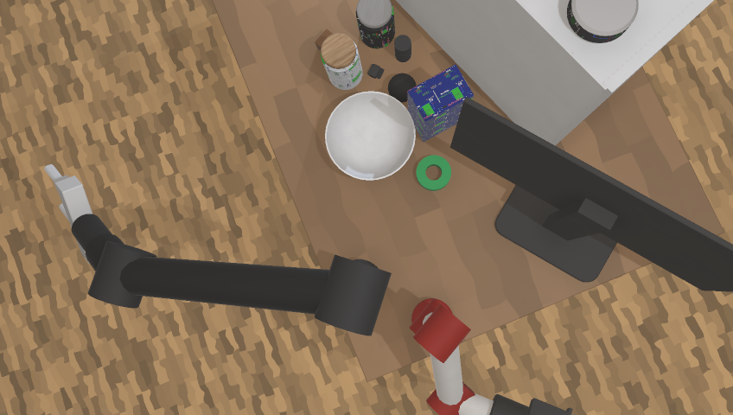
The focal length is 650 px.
What's the depth of the cylinder @ (403, 48) in this frame, in m? Roughly is fine. Digits only.
1.3
please estimate depth for the jar @ (341, 60)
I need it in m. Roughly is fine. Digits only.
1.2
Who is nearer to the camera, the spot at pixel (589, 73) or the spot at pixel (212, 360)?
spot at pixel (589, 73)
How much is the distance from the cylinder @ (403, 48) to the spot at pixel (366, 95), in m? Roughly is fine. Digits only.
0.1
What distance separates the spot at pixel (558, 83) from the camera, in m? Roughly is fine. Digits only.
1.0
